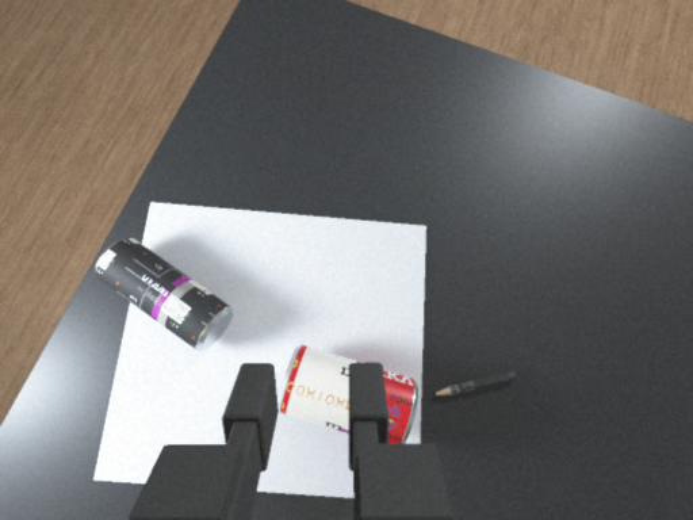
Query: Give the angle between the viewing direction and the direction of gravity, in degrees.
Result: 15
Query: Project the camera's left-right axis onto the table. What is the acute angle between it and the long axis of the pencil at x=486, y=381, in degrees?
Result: 13
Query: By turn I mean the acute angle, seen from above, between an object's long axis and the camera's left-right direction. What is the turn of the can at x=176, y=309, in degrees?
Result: 34
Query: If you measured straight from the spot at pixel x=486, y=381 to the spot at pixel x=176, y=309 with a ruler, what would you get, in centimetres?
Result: 32
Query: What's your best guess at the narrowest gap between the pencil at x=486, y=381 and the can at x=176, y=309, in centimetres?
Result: 22
